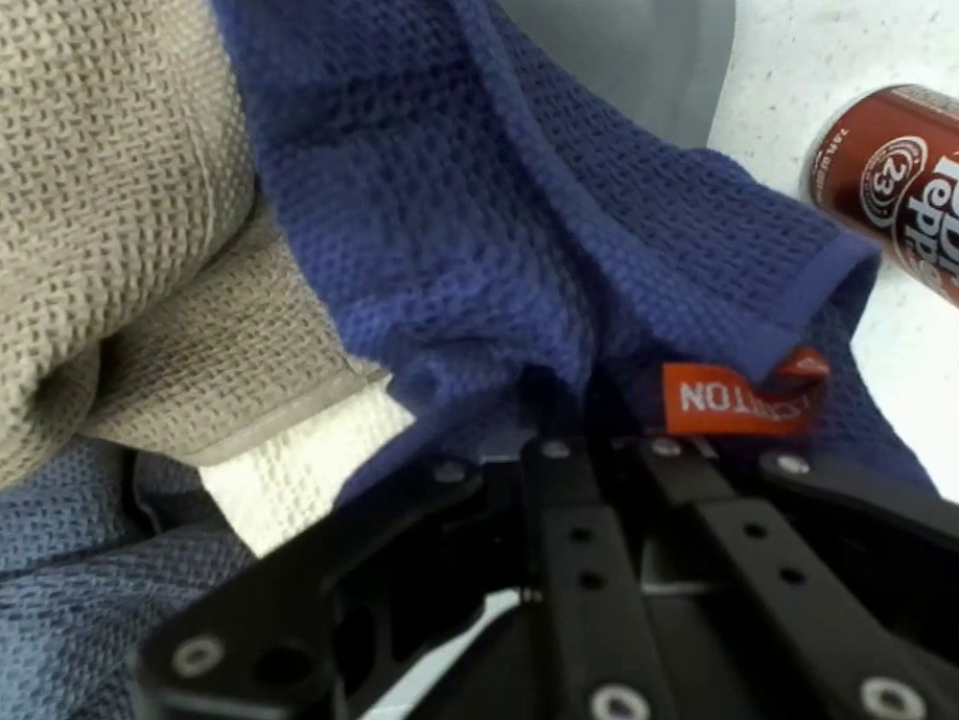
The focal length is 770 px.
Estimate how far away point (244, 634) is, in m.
0.088
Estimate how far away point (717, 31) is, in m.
0.247
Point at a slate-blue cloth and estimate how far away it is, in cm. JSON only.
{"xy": [517, 237], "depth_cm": 14.0}
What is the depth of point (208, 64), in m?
0.204
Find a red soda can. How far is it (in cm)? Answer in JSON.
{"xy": [939, 178], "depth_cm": 23.6}
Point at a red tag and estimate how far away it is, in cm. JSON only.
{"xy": [717, 404], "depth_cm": 13.1}
